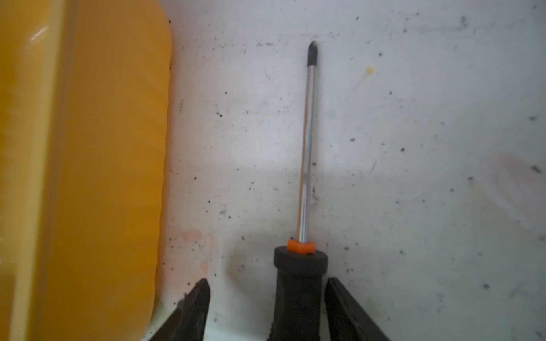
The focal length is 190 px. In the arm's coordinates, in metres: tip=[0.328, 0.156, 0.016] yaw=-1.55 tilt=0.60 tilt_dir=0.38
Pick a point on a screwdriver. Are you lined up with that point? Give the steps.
Screwdriver: at (300, 262)
Going straight down, the gripper lands at: (272, 278)
Gap right in the picture ≈ 0.015 m
Gap up in the picture ≈ 0.015 m
Picture right, in the arm's axes = (cos(yaw), sin(yaw)) = (cos(-1.55), sin(-1.55)) = (0.021, -1.000)
Picture up, in the arm's axes = (-sin(yaw), cos(yaw)) = (1.000, 0.021)
Move = gap right * picture right + gap up * picture up = 0.015 * (0.021, -1.000) + 0.015 * (1.000, 0.021) = (0.015, -0.015) m
Target = tip + move = (0.328, 0.156) + (0.015, -0.015) = (0.343, 0.141) m
Distance to move = sqrt(0.015^2 + (-0.015)^2) = 0.021 m
Lined up (within 0.02 m)? 0.021 >= 0.02, so no
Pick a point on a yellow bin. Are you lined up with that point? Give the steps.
Yellow bin: at (82, 250)
Going straight down, the gripper lands at: (272, 278)
Gap right in the picture ≈ -0.059 m
Gap up in the picture ≈ 0.022 m
Picture right, in the arm's axes = (cos(yaw), sin(yaw)) = (cos(-1.55), sin(-1.55)) = (0.021, -1.000)
Picture up, in the arm's axes = (-sin(yaw), cos(yaw)) = (1.000, 0.021)
Move = gap right * picture right + gap up * picture up = -0.059 * (0.021, -1.000) + 0.022 * (1.000, 0.021) = (0.021, 0.059) m
Target = tip + move = (0.328, 0.156) + (0.021, 0.059) = (0.349, 0.215) m
Distance to move = sqrt(0.021^2 + 0.059^2) = 0.063 m
Lined up (within 0.02 m)? 0.063 >= 0.02, so no
